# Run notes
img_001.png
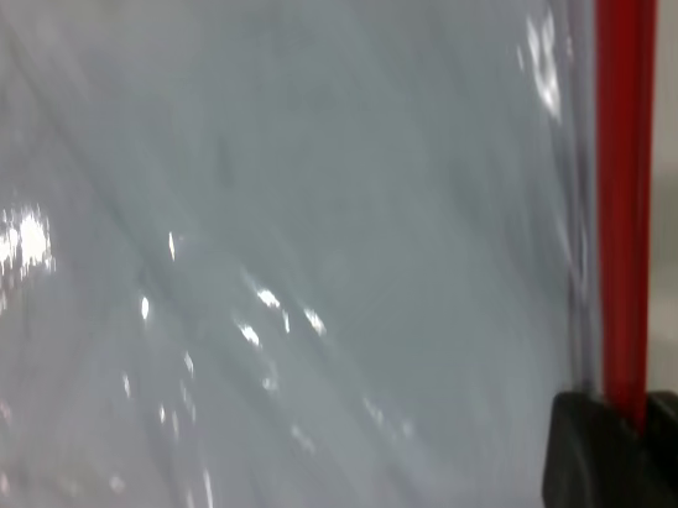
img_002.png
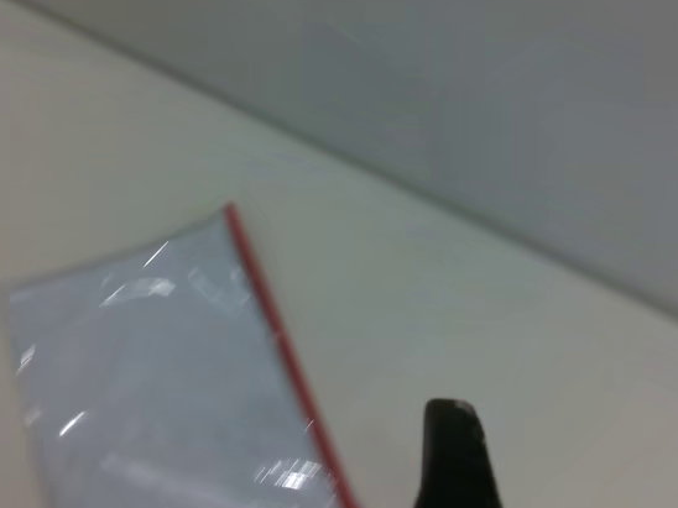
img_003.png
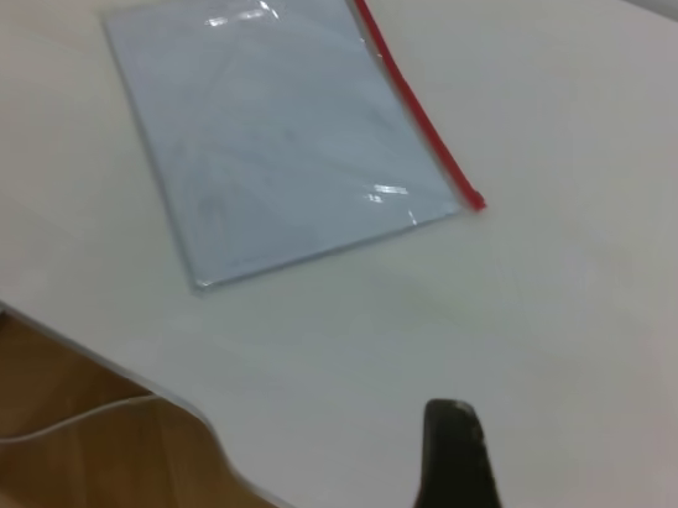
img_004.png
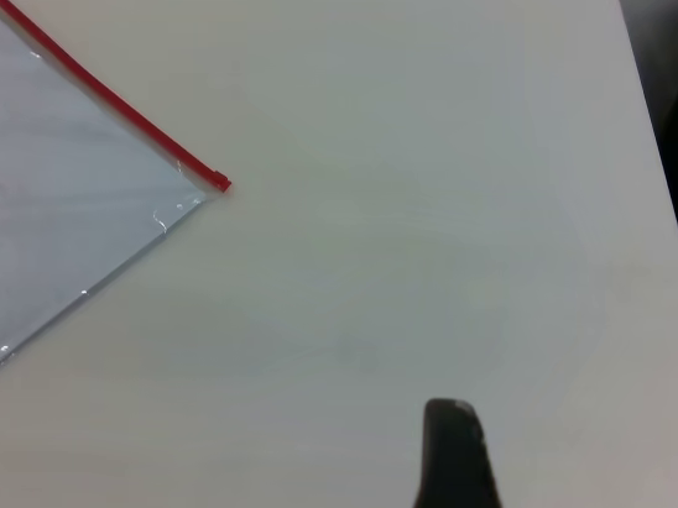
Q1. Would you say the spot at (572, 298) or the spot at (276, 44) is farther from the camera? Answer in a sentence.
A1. Ranking the spot at (572, 298) and the spot at (276, 44) by depth, the farther comes out as the spot at (276, 44).

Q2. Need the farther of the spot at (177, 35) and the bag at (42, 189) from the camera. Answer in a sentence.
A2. Of the spot at (177, 35) and the bag at (42, 189), the more distant from the viewpoint is the spot at (177, 35).

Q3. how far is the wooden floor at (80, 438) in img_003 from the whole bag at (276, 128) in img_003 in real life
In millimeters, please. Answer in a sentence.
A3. The real-world distance between the whole bag at (276, 128) in img_003 and the wooden floor at (80, 438) in img_003 is approximately 910 millimetres.

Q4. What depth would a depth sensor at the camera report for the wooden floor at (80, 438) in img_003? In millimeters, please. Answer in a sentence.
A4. In camera coordinates, the wooden floor at (80, 438) in img_003 has a depth of 1321 millimetres.

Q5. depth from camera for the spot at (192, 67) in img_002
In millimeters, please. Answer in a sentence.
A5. The depth of the spot at (192, 67) in img_002 is 809 millimetres.

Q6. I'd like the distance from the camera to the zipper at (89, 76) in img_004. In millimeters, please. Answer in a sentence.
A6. The zipper at (89, 76) in img_004 is at a depth of 611 millimetres.

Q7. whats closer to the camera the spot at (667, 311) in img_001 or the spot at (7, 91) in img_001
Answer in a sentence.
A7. Of the spot at (667, 311) in img_001 and the spot at (7, 91) in img_001, the shallower in depth is the spot at (667, 311) in img_001.

